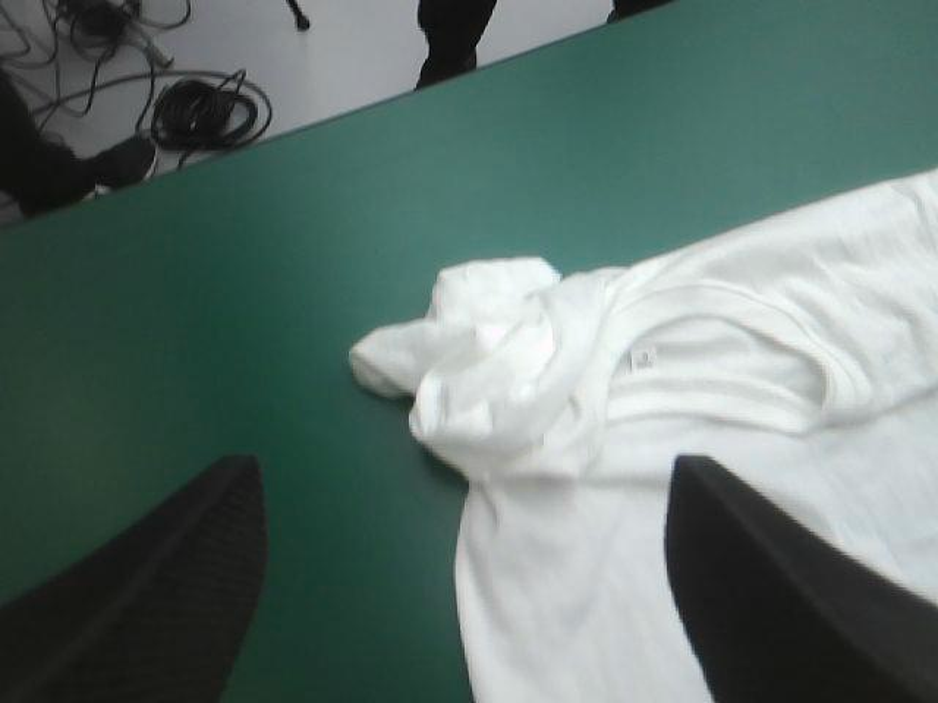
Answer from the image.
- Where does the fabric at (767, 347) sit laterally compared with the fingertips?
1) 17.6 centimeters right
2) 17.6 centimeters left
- 1
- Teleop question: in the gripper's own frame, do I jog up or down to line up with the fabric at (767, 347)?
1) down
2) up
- 1
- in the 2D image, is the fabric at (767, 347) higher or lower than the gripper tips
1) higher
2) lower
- 1
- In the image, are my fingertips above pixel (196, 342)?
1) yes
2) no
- 2
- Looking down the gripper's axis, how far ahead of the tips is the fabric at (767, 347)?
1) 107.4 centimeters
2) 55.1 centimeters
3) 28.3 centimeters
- 3
